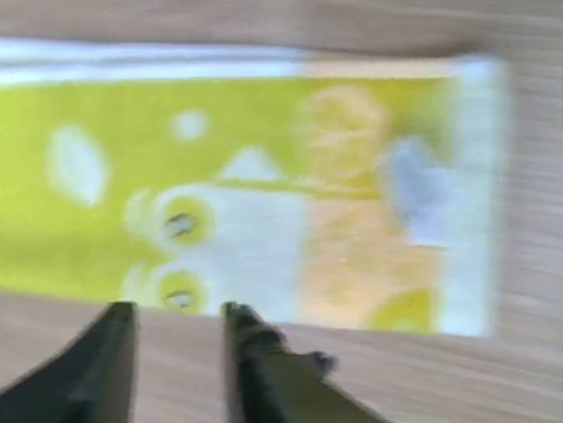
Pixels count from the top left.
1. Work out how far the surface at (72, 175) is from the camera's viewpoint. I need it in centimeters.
30.0 centimeters
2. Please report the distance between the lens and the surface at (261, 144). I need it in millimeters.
280 millimeters
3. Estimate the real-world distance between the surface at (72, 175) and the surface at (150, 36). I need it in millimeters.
78 millimeters
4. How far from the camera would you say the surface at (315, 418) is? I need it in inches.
3.2 inches
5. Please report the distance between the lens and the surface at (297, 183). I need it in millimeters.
284 millimeters
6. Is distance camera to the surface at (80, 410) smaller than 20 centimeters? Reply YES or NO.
YES
